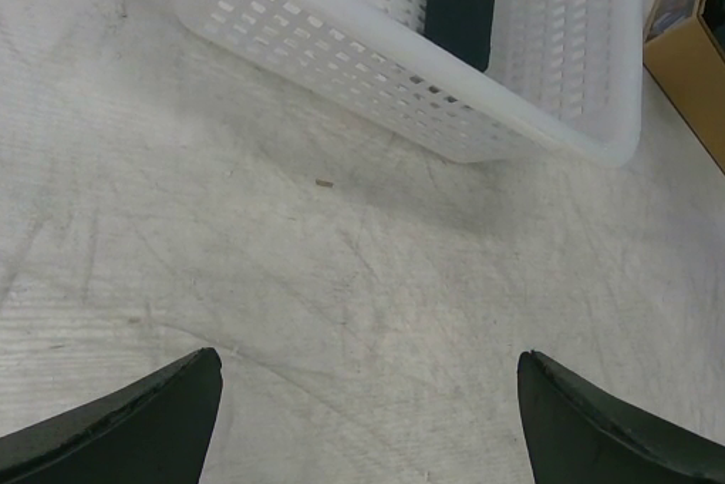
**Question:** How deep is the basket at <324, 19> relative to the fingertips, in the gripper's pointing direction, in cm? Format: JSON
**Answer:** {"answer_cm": 13.1}

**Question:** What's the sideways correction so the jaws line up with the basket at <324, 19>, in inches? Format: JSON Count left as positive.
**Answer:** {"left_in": 0.8}

